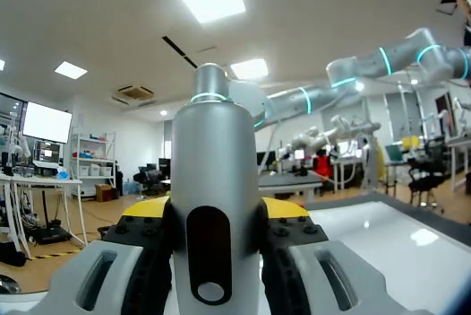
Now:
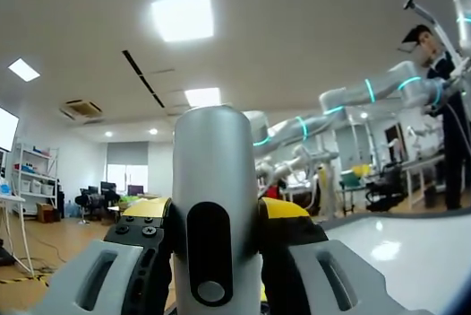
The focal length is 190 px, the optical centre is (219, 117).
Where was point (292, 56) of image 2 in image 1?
[330, 21]
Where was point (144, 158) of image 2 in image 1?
hidden
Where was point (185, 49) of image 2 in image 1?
[222, 27]
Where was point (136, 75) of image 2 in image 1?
[180, 57]
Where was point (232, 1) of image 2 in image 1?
out of view
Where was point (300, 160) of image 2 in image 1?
[337, 131]
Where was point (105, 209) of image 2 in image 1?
[162, 184]
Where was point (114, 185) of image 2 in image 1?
[169, 160]
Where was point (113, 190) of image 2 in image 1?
[169, 166]
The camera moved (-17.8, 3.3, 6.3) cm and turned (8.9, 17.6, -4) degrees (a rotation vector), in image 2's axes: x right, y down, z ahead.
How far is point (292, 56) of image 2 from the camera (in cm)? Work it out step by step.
Match in image 1: (330, 21)
Lens distortion: too large to triangulate
Depth ≈ 255.7 cm
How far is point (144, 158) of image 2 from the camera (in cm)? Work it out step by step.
Match in image 1: hidden, so can't triangulate
Depth ≈ 508.8 cm
